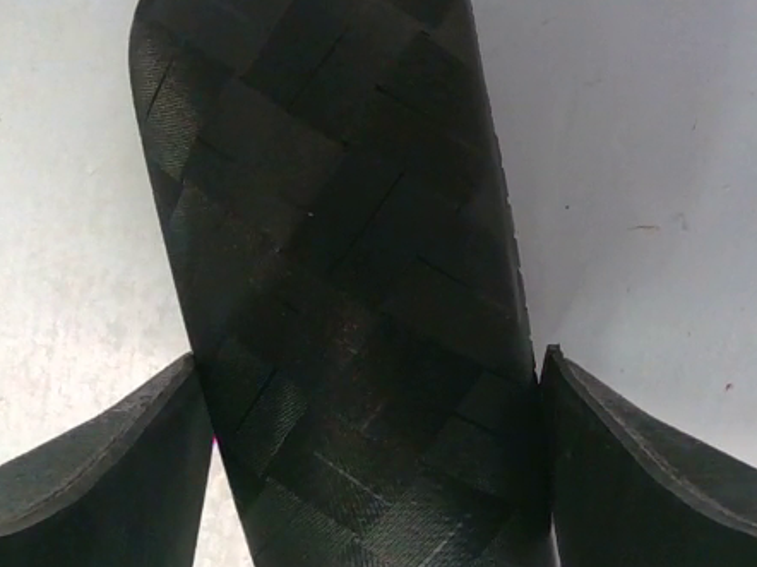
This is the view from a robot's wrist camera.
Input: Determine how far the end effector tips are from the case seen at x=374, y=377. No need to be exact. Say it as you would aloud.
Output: Three centimetres
